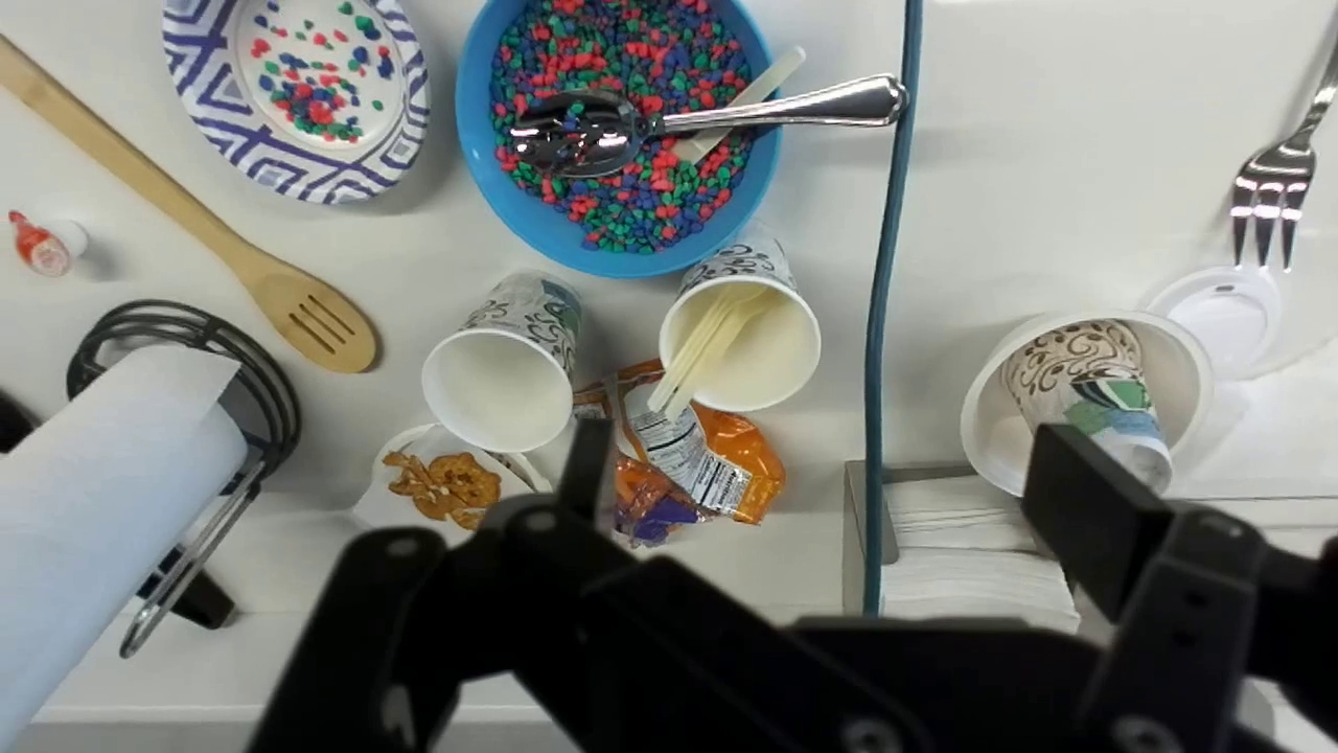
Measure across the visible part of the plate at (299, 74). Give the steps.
True size: about 14.8 cm
Edges: (183, 101), (428, 101)
Size in the image = 428 - 183 = 245 px
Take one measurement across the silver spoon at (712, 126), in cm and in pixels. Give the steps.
True size: about 20.6 cm
Edges: (511, 137), (897, 117)
Size in the image = sqrt((897 - 511)^2 + (137 - 117)^2) = 387 px
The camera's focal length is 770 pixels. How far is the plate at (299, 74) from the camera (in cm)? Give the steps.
Distance = focal length * true size / size in the image = 770 * 14.8 / 245 = 46.5 cm
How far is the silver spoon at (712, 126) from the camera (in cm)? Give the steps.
Distance = focal length * true size / size in the image = 770 * 20.6 / 387 = 41.0 cm
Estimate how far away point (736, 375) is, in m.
0.45
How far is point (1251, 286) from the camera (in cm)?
49.3
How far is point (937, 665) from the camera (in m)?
0.09
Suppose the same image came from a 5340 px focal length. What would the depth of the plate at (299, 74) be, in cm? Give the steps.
Distance = focal length * true size / size in the image = 5340 * 14.8 / 245 = 322.6 cm
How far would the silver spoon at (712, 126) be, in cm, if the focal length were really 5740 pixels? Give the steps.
Distance = focal length * true size / size in the image = 5740 * 20.6 / 387 = 305.5 cm
